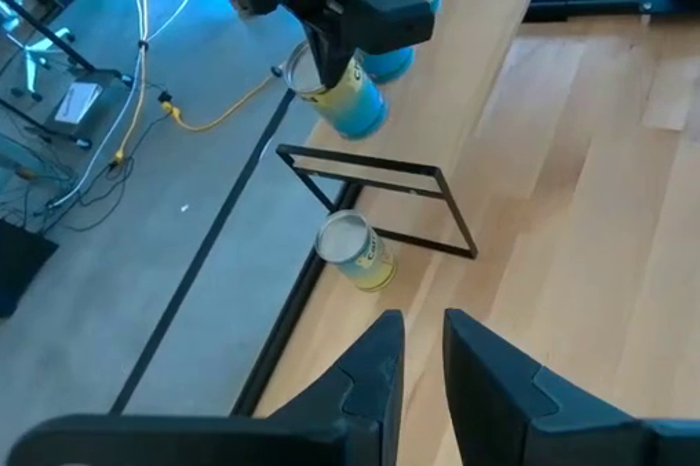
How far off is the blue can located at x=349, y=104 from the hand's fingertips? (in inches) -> 15.0 in
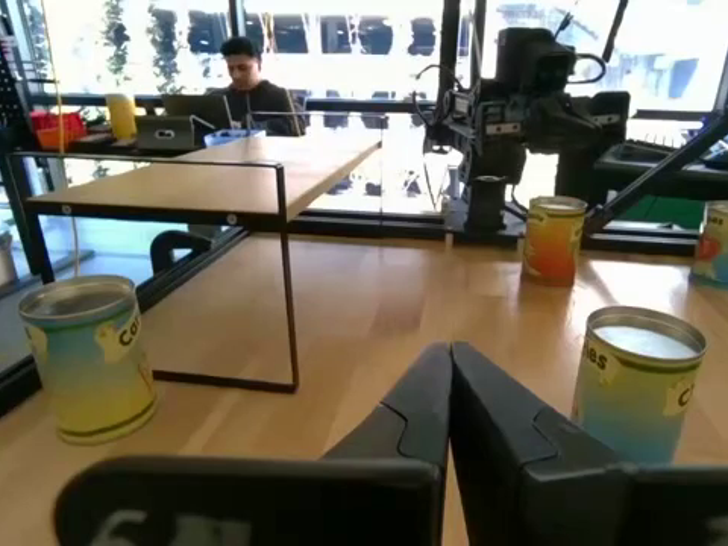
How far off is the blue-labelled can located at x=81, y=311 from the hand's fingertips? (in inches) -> 12.4 in
